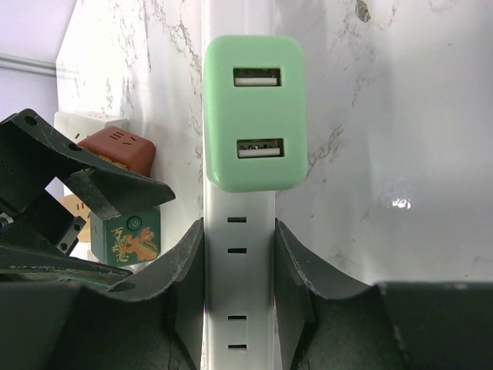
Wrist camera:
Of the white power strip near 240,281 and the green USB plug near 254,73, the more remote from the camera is the white power strip.
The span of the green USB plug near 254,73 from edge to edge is 33 mm.
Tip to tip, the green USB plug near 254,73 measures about 50 mm.
